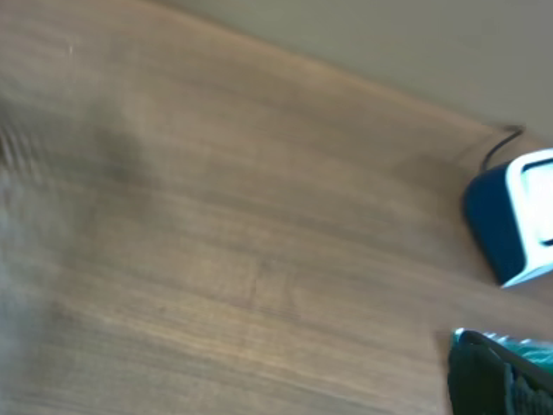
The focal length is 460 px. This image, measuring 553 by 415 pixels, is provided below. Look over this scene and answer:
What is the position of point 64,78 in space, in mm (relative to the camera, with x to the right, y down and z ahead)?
(-224, -137, 453)

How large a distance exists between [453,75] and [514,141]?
0.133m

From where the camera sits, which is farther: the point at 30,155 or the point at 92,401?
the point at 30,155

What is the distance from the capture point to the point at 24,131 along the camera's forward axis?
0.413 meters

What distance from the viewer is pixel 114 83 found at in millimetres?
472

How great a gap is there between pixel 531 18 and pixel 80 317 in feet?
1.742

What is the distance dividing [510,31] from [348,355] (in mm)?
383

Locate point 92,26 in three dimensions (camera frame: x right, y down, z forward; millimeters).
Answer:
(-211, -208, 495)

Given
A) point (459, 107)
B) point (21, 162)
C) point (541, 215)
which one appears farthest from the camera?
point (459, 107)

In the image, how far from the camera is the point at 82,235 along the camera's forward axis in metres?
0.391

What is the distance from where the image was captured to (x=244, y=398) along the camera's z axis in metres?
0.383

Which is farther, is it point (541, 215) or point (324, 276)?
point (541, 215)

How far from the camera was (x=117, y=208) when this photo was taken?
0.414 meters

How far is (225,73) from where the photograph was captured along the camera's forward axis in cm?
53.0

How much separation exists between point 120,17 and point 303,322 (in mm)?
399

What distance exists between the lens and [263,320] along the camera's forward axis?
0.419 m

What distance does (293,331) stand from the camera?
1.391ft

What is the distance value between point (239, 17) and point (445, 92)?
27.7cm

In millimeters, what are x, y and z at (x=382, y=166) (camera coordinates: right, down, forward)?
(119, -47, 547)

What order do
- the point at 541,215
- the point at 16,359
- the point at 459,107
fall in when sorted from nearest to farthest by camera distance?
the point at 16,359 → the point at 541,215 → the point at 459,107

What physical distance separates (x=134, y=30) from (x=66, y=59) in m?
0.091

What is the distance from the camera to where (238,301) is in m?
0.418

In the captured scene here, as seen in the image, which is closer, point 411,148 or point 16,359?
point 16,359
